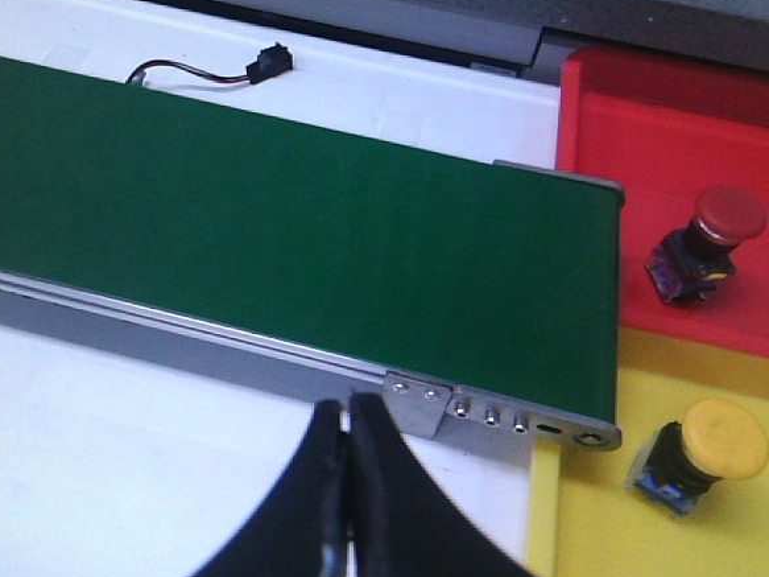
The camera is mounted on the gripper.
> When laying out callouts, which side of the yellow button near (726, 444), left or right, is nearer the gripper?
left
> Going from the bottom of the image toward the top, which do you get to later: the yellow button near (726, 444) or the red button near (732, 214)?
the red button
